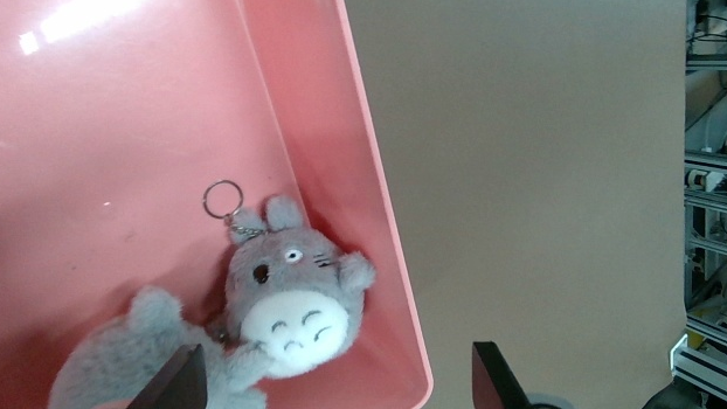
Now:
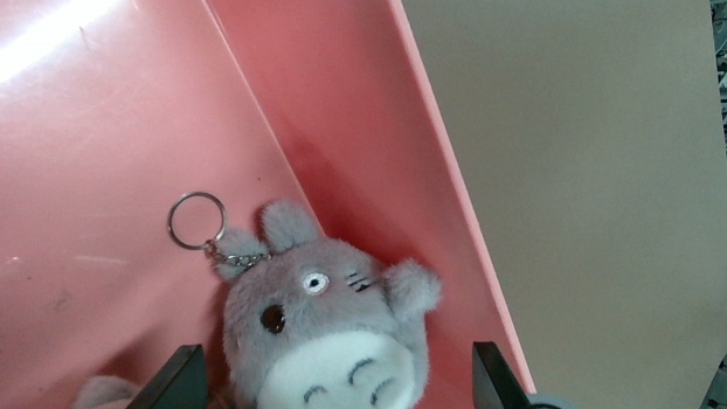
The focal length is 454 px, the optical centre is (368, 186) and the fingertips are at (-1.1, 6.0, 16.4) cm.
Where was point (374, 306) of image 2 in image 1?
[328, 278]
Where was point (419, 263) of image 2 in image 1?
[363, 255]
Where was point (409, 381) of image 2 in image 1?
[343, 332]
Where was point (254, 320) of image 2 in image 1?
[248, 272]
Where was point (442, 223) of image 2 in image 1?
[381, 232]
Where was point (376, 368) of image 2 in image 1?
[322, 318]
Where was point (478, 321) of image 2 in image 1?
[398, 305]
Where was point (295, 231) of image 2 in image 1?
[287, 219]
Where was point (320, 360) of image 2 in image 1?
[285, 305]
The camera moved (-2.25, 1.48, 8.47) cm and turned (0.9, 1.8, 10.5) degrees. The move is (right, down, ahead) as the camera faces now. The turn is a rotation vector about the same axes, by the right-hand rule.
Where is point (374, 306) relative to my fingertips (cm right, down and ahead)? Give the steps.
In image 1: (328, 278)
Lens distortion: small
Without the rotation = (328, 278) rotated by (-0.9, -1.8, -10.5) degrees = (332, 293)
Shift in x = 332 − 374 = -42 px
Pixels from centre = 332 − 368 = -36 px
Depth = (focal length × move right − pixels from centre × move ahead) ÷ shift = (454 × (-2.25) − (-36) × 8.47) ÷ (-42) = (-1021.5 − (-304.92)) ÷ (-42) = -716.58 ÷ (-42) = 17.1 cm
Right of the camera = (x − centre x) × depth ÷ focal length = (374 − 368) × 17.1 ÷ 454 = 0.2 cm
Down from the camera = (y − centre y) × depth ÷ focal length = (306 − 186) × 17.1 ÷ 454 = 4.5 cm
From the fingertips = (right, down, depth) − fingertips = (0.2, 4.5, 17.1) − (-1.1, 6.0, 16.4) = (1.3, -1.5, 0.7) cm
Would the fingertips close on that exact spot? maybe
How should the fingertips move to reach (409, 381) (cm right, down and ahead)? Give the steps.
In image 1: (343, 332)
Lens distortion: small
Without the rotation = (343, 332) rotated by (-0.9, -1.8, -10.5) degrees = (356, 344)
Shift in x = 356 − 409 = -53 px
Pixels from centre = 356 − 368 = -12 px
Depth = (focal length × move right − pixels from centre × move ahead) ÷ shift = (454 × (-2.25) − (-12) × 8.47) ÷ (-53) = (-1021.5 − (-101.64)) ÷ (-53) = -919.86 ÷ (-53) = 17.4 cm
Right of the camera = (x − centre x) × depth ÷ focal length = (409 − 368) × 17.4 ÷ 454 = 1.6 cm
Down from the camera = (y − centre y) × depth ÷ focal length = (381 − 186) × 17.4 ÷ 454 = 7.5 cm
From the fingertips = (right, down, depth) − fingertips = (1.6, 7.5, 17.4) − (-1.1, 6.0, 16.4) = (2.7, 1.5, 1.0) cm
Would the fingertips close on that exact spot? maybe
